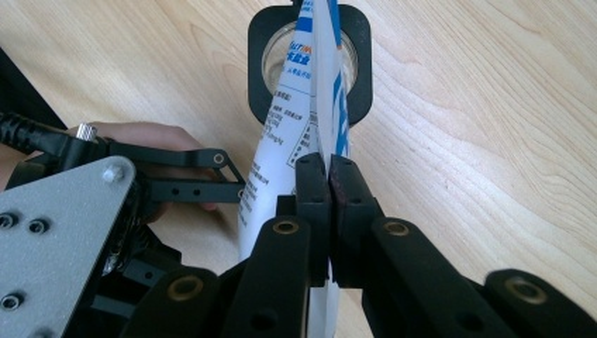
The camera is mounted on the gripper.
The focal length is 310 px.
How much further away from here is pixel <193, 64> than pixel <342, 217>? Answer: approx. 18.4 cm
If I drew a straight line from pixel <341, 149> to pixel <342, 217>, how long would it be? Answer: approx. 5.5 cm
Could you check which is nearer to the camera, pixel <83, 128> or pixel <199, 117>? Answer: pixel <83, 128>
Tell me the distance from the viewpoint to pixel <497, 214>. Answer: approx. 25.6 cm
